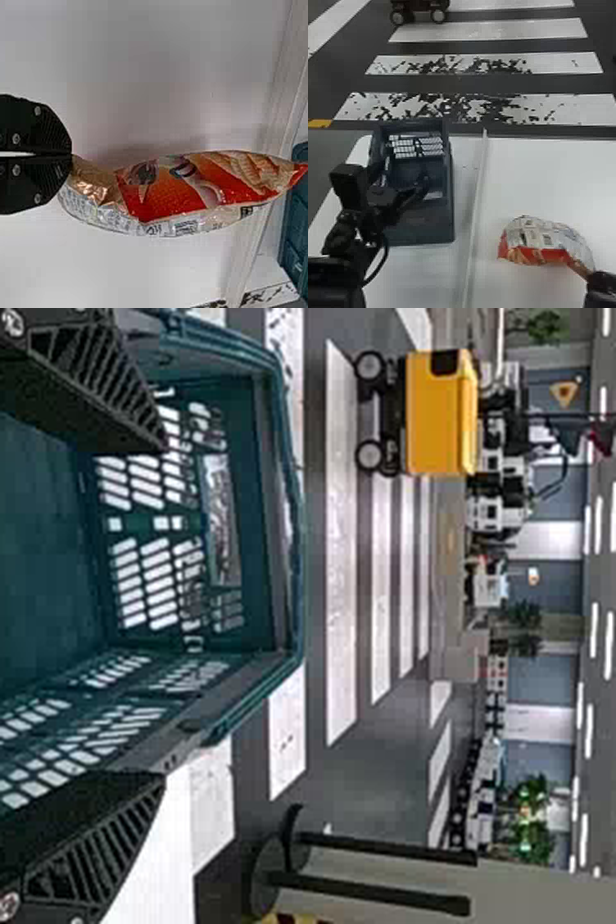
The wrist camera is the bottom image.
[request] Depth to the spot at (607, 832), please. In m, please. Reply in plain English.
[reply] In camera coordinates, the spot at (607, 832) has a depth of 8.483 m.
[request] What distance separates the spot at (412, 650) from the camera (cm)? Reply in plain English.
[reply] The estimated depth of the spot at (412, 650) from the camera is 531.7 cm.
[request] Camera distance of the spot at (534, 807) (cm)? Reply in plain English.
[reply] The spot at (534, 807) is at a depth of 996.1 cm.
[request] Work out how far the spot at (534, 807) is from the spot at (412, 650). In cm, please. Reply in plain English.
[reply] The actual distance between the spot at (534, 807) and the spot at (412, 650) is close to 652.3 cm.
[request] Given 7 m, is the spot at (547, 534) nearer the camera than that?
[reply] no
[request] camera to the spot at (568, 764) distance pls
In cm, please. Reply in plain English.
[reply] The distance between the lens and the spot at (568, 764) is 1301.7 cm.
